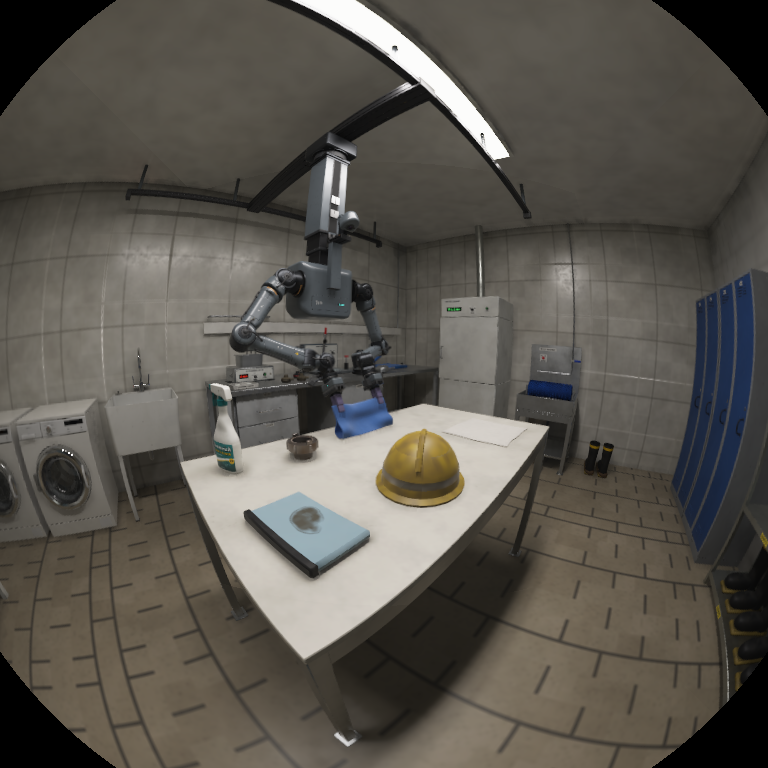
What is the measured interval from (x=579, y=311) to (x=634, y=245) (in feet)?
3.493

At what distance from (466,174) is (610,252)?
5.946 feet

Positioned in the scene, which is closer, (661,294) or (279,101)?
(279,101)

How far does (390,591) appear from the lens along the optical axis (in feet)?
1.221

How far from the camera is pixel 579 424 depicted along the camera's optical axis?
2629 millimetres

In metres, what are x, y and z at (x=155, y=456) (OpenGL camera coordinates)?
(-2.005, -0.636, -1.850)

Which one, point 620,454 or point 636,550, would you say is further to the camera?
point 620,454

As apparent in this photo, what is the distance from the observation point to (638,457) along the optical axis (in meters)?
2.130

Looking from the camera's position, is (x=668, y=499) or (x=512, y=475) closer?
(x=512, y=475)

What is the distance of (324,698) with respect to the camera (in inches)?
10.38

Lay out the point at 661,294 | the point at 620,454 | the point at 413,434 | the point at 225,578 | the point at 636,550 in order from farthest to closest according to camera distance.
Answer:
1. the point at 620,454
2. the point at 661,294
3. the point at 636,550
4. the point at 225,578
5. the point at 413,434

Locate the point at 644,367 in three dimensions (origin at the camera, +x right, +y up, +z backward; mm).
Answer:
(2726, 173, -2058)

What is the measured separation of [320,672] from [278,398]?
197.4cm

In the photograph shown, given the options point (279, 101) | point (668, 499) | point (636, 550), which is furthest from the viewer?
point (668, 499)

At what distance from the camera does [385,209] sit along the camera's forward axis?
2699 millimetres

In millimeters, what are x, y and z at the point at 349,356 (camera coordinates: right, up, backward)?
(-424, 338, -3439)

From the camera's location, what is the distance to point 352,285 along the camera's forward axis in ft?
4.714

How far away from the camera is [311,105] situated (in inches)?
41.95

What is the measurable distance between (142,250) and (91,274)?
1.640 feet

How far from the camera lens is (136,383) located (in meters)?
1.699

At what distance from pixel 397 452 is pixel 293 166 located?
185.7cm

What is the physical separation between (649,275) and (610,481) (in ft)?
7.136

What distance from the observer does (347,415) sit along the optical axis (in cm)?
114.4
